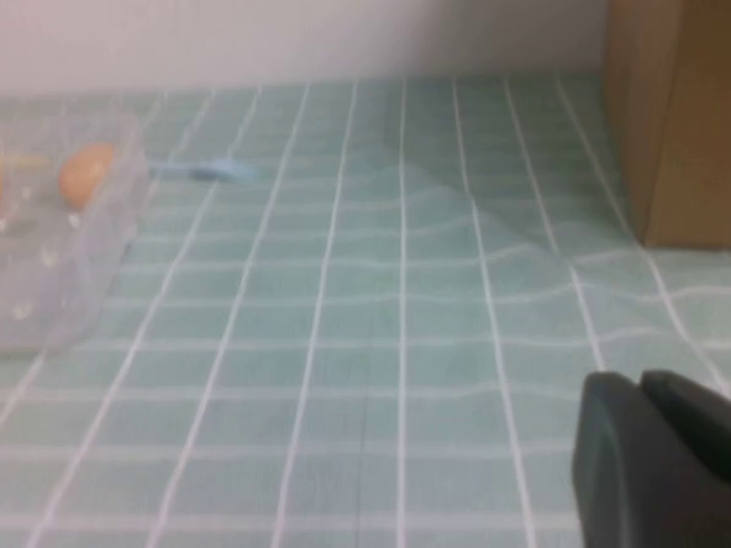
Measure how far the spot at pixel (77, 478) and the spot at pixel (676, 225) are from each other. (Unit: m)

0.347 metres.

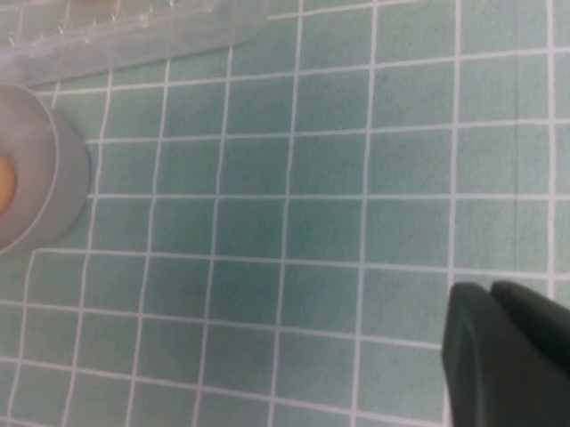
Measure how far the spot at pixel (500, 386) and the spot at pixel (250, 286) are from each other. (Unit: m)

0.267 metres.

